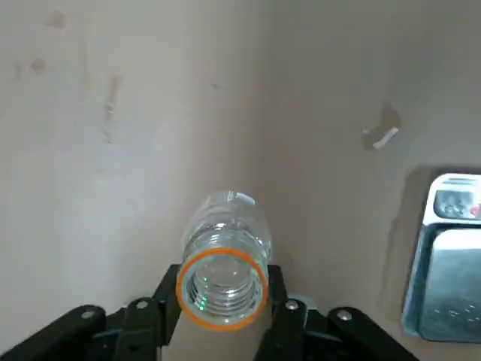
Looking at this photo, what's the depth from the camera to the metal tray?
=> 0.348m
